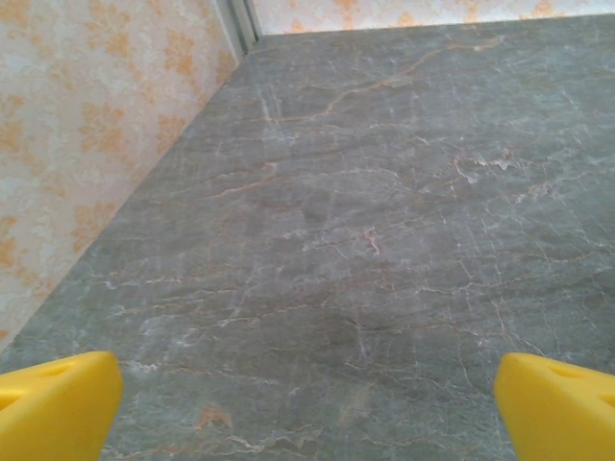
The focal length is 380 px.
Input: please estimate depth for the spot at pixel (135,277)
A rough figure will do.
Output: 28 cm.
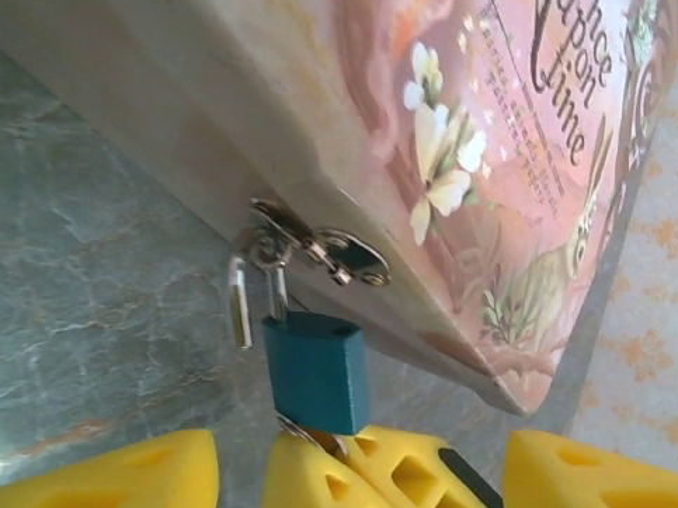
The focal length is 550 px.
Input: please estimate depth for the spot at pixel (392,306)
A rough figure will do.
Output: 14 cm.
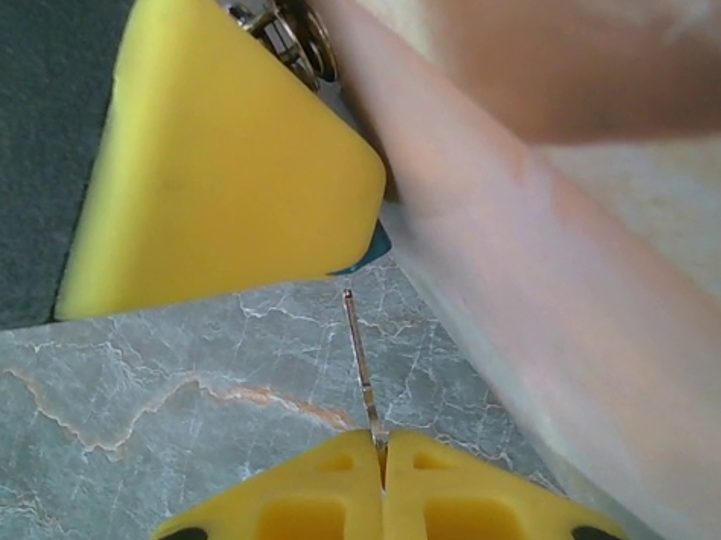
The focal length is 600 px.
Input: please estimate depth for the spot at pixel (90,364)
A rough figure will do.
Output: 26 cm.
